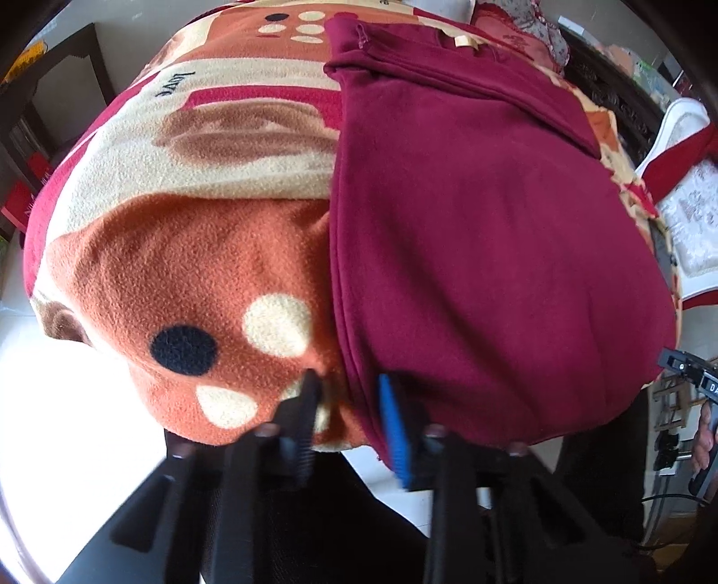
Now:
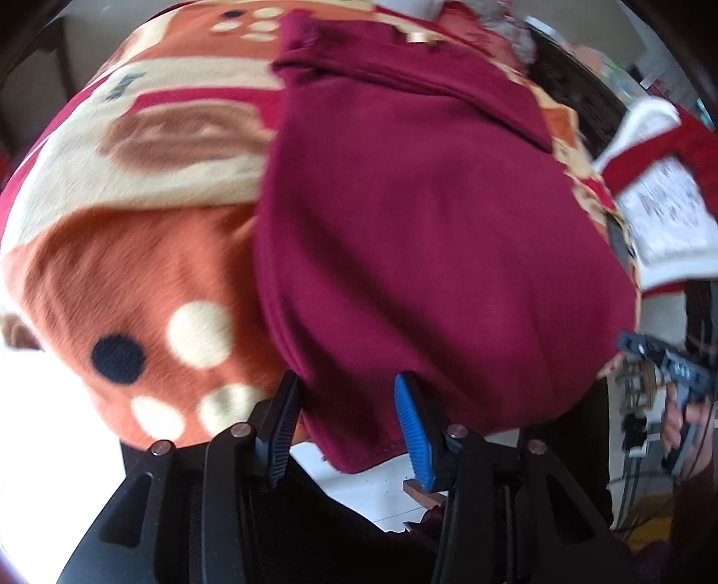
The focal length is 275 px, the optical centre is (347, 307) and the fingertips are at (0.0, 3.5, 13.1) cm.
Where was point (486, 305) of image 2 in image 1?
[550, 309]
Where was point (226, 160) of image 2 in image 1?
[293, 156]
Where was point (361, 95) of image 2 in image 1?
[418, 97]
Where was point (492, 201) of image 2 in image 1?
[550, 205]
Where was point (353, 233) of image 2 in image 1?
[425, 232]
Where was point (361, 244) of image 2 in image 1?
[433, 243]
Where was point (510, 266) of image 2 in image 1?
[570, 269]
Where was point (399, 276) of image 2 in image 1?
[471, 275]
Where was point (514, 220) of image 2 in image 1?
[571, 225]
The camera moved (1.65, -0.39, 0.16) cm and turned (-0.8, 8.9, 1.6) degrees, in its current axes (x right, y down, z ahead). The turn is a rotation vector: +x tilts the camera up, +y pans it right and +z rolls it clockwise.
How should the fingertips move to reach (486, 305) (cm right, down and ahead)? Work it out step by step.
In image 1: (550, 309)
Lens distortion: too large to triangulate
Depth by eye ≈ 14.9 cm
Right of the camera ≈ 8.3 cm
Down from the camera ≈ -0.1 cm
From the fingertips = (right, down, depth) − fingertips = (8.3, -0.1, 14.9) − (0.0, 3.5, 13.1) = (8.3, -3.6, 1.8) cm
Between the fingers? no
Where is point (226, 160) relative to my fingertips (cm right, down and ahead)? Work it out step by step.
In image 1: (293, 156)
Lens distortion: too large to triangulate
Depth by eye ≈ 13.9 cm
Right of the camera ≈ -7.3 cm
Down from the camera ≈ -8.9 cm
From the fingertips = (right, down, depth) − fingertips = (-7.3, -8.9, 13.9) − (0.0, 3.5, 13.1) = (-7.3, -12.4, 0.8) cm
Between the fingers? no
